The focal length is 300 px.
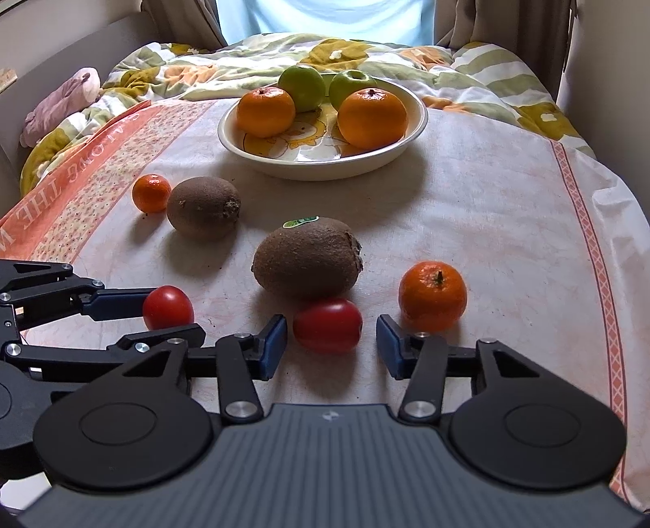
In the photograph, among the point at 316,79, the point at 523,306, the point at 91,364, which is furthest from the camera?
the point at 316,79

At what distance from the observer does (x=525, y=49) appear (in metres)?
0.87

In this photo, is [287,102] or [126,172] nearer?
[287,102]

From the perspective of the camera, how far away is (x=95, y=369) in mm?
85

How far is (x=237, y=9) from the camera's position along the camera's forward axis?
1234 millimetres

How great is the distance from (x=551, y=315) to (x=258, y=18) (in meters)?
1.80

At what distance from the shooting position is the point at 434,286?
148 millimetres

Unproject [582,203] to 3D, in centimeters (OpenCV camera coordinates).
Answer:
(24.9, -4.5, 21.7)

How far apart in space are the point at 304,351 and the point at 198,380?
6.3cm

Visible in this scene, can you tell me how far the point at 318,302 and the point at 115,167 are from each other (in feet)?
1.10

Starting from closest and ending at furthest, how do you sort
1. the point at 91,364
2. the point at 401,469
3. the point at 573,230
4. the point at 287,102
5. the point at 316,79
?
1. the point at 401,469
2. the point at 91,364
3. the point at 573,230
4. the point at 287,102
5. the point at 316,79

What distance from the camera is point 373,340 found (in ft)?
0.54

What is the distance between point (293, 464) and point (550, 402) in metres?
0.06

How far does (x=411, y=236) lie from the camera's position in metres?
0.21

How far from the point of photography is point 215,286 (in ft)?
0.63

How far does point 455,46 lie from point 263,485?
1.40 meters

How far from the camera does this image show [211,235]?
8.04 inches

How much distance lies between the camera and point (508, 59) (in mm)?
758

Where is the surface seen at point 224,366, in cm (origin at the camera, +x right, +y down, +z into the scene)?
(-2.9, 3.2, 7.7)

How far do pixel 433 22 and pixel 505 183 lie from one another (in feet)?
4.50

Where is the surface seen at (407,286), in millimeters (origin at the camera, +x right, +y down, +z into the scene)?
(42, 20, 158)

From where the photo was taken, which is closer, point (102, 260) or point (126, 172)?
point (102, 260)
